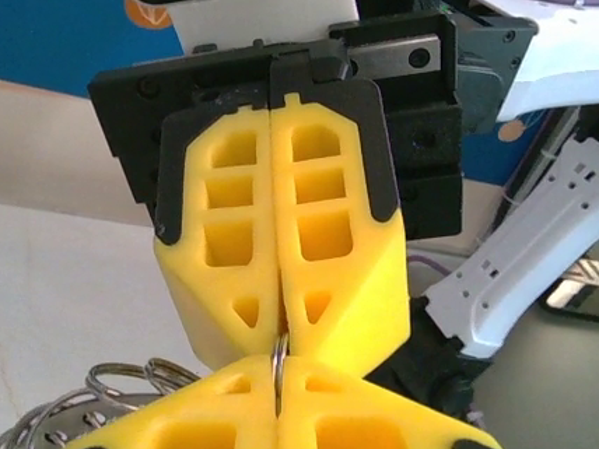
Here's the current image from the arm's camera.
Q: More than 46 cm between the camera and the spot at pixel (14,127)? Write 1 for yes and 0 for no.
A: 1
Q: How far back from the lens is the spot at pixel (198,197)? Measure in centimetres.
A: About 11.5 cm.
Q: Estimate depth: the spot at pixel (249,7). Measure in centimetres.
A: About 13.9 cm.
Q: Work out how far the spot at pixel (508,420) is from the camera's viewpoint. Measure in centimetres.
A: About 63.8 cm.
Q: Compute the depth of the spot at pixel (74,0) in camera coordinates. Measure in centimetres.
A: About 56.2 cm.
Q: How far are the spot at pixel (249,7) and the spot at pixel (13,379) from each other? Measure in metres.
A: About 0.454 m.
